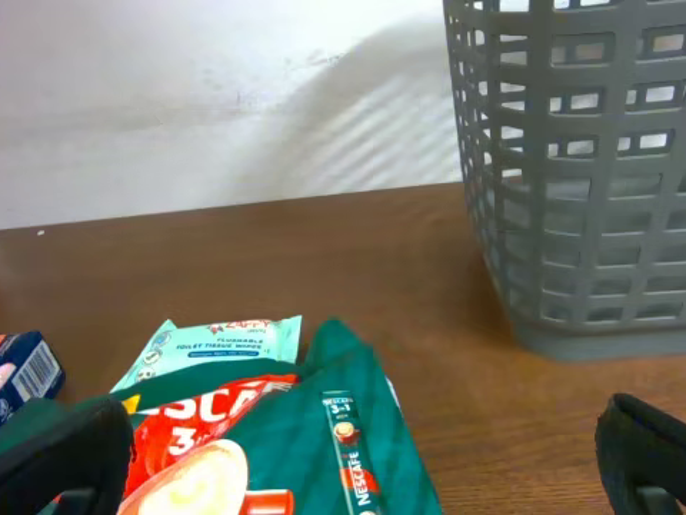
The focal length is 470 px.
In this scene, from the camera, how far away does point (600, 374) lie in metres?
0.31

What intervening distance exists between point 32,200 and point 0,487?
2.311ft

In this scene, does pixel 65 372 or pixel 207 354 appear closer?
pixel 207 354

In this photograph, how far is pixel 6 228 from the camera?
0.68 meters

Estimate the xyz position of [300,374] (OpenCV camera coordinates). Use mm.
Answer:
(-28, 78, 315)

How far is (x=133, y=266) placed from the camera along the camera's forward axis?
529 mm

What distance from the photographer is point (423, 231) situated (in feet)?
1.68

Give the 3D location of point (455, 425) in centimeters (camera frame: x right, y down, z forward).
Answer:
(7.1, 10.7, 29.0)

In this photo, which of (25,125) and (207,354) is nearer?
(207,354)

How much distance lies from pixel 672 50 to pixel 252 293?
0.37 metres

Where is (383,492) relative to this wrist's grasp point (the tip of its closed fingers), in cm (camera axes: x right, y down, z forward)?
(1.1, 6.3, 9.4)

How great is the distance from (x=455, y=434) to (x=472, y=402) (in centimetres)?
2.8

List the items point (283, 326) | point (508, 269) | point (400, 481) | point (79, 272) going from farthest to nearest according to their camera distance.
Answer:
point (79, 272)
point (283, 326)
point (508, 269)
point (400, 481)

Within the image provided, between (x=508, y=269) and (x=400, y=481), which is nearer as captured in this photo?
(x=400, y=481)

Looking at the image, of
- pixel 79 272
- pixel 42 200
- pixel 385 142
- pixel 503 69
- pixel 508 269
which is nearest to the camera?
pixel 503 69

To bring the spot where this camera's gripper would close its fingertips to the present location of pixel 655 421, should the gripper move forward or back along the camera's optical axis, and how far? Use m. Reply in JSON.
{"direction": "back", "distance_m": 0.018}

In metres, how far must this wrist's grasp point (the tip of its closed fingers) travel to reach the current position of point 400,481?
0.12

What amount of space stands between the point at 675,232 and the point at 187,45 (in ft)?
1.72

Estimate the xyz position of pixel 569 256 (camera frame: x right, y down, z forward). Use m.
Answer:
(0.131, 0.000, 0.259)

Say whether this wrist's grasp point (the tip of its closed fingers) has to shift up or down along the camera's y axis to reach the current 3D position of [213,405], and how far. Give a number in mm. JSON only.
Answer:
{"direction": "down", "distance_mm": 44}

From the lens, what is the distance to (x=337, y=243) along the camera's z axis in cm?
51.1

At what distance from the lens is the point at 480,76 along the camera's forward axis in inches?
9.93

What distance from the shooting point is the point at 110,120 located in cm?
59.2

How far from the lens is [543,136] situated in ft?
0.72

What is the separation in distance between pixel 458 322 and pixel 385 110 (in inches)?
12.22

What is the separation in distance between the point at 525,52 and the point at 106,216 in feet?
2.00

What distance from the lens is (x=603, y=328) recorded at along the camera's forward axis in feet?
0.95
